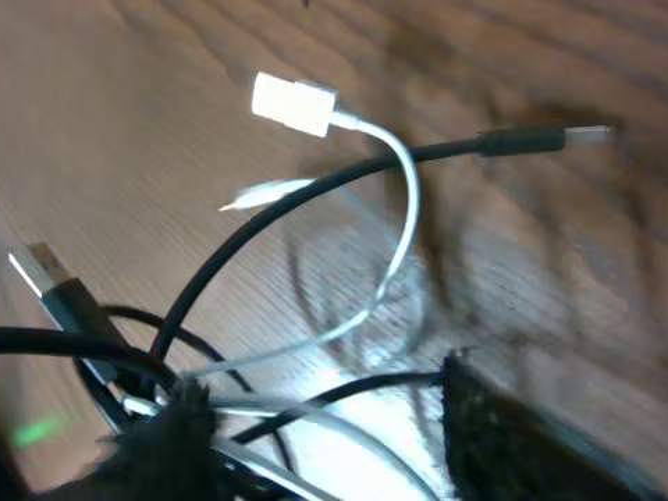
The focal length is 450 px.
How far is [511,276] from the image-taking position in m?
0.161

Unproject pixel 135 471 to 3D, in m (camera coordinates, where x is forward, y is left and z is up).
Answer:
(0.061, 0.028, -0.031)

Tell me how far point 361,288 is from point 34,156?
0.869 ft

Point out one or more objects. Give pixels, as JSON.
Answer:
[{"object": "white cable", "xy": [408, 181]}]

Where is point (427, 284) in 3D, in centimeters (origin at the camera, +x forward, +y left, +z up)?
(17.6, -3.6, -1.3)

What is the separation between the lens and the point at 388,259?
7.23 inches

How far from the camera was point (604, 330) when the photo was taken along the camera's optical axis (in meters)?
0.149

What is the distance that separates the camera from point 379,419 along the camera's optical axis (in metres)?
0.193

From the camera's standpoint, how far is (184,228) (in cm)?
24.0

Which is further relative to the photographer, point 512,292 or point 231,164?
point 231,164

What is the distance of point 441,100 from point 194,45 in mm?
133

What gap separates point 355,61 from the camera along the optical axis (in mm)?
182

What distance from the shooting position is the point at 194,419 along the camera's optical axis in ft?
0.256

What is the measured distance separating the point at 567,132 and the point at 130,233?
0.229 metres

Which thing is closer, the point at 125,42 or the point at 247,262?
the point at 247,262

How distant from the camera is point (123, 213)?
0.264m

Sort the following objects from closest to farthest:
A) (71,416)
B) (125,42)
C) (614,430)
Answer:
(614,430) → (125,42) → (71,416)

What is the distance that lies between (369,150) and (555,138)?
2.64 inches
